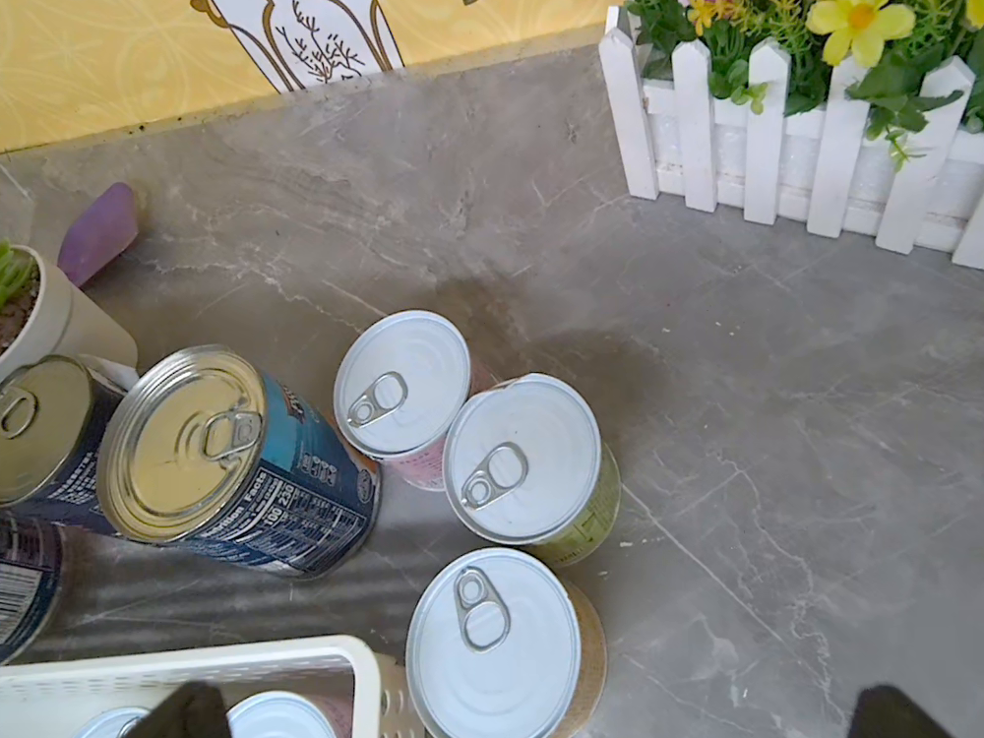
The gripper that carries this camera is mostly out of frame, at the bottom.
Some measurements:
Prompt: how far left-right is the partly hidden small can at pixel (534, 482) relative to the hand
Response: 0.3 centimetres to the right

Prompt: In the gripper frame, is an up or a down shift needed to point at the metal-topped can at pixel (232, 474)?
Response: down

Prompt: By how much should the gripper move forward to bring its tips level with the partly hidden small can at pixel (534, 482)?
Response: 18.0 centimetres

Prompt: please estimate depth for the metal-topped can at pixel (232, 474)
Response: 28.6 centimetres

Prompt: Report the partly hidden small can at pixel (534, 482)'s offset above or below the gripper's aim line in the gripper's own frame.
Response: 10.0 centimetres down

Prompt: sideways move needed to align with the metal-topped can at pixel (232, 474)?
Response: 12.7 centimetres to the left

